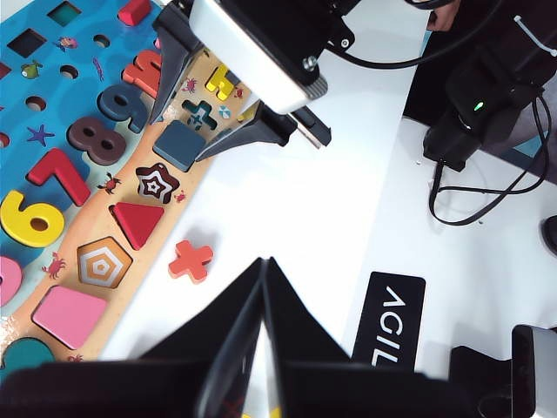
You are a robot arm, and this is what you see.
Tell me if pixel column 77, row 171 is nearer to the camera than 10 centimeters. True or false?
False
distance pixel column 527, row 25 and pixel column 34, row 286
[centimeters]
About 47.8 centimeters
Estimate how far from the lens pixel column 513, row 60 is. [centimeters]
About 39.9 centimeters
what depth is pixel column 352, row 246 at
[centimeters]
About 42.6 centimeters
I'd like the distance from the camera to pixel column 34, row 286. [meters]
About 0.280 meters
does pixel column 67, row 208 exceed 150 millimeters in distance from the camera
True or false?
True
